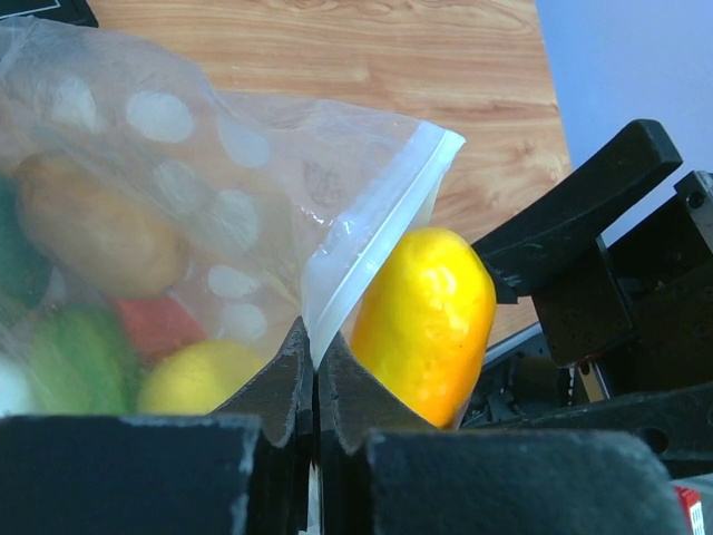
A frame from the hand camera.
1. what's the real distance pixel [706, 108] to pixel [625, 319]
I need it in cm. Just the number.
57.8
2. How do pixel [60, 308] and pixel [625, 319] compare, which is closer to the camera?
pixel [625, 319]
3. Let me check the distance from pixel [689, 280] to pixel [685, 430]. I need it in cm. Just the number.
5.2
